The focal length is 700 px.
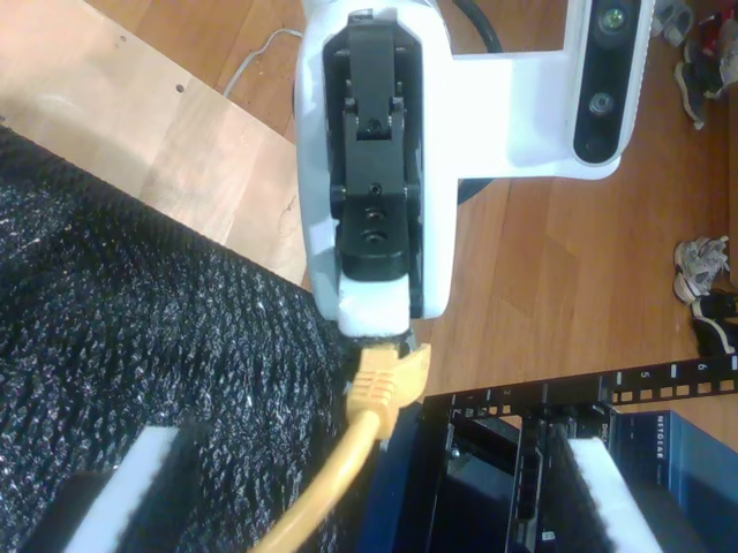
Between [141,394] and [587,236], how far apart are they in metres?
2.012

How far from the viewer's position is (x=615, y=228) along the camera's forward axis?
7.902 feet

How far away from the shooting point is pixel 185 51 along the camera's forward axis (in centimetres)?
152.3

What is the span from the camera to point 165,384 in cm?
48.8

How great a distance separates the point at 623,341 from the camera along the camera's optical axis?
2.301 meters

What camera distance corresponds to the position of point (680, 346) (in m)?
2.540

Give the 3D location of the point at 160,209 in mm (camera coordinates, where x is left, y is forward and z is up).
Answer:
(189, 615, 56)

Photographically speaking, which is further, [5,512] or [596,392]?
[596,392]

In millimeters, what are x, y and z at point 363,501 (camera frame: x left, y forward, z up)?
(12, 582, -189)

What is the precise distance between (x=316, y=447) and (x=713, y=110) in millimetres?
3117

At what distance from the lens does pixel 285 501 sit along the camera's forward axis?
0.534 meters

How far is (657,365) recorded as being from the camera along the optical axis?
1.771 ft

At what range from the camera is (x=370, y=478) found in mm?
592

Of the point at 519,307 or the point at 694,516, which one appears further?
the point at 519,307

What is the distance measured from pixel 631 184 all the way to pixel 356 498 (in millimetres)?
2229

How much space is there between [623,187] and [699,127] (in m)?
0.764

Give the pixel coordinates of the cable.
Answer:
(336, 485)

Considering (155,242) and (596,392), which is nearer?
(155,242)
